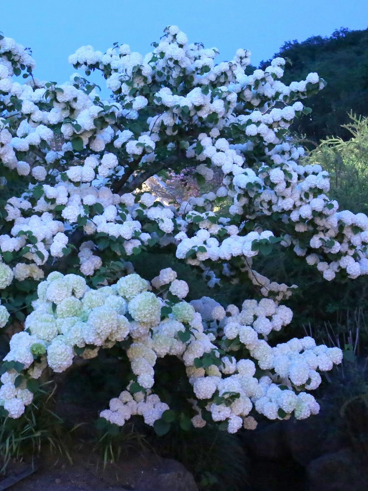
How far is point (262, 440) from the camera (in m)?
5.574
